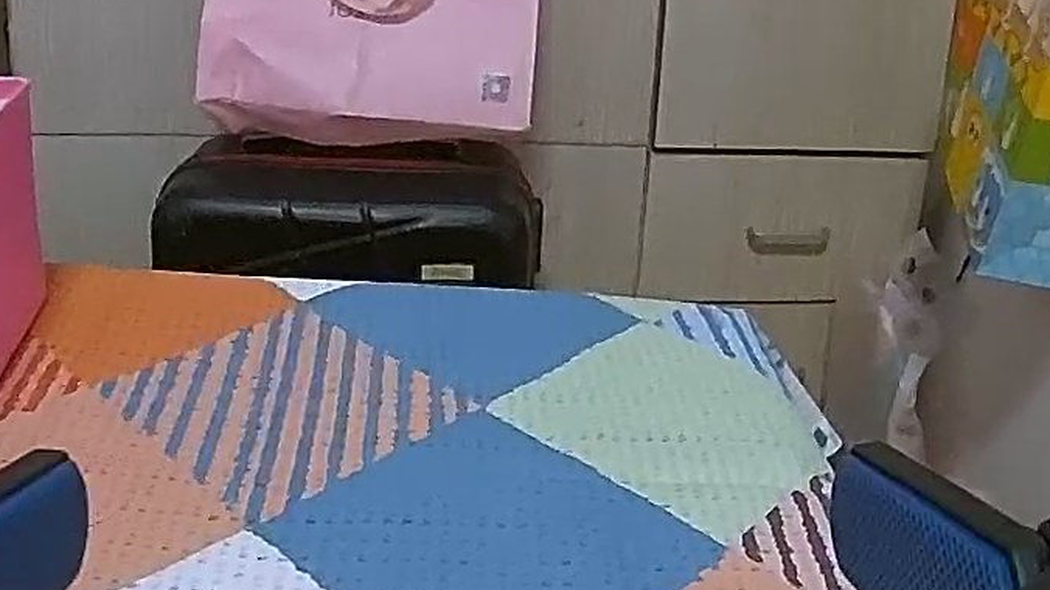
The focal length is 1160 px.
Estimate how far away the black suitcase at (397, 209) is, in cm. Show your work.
Actual size ≈ 36.3 cm
Edge pixels: (155, 199), (542, 216)
Size in pixels = √((542 − 155)² + (216 − 199)²) = 387 px
Distance from the camera = focal length × actual size / size in pixels = 1160 × 36.3 / 387 = 108.8 cm
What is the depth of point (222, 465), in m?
0.426
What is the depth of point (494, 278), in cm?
106.6
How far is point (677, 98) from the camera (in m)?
1.262
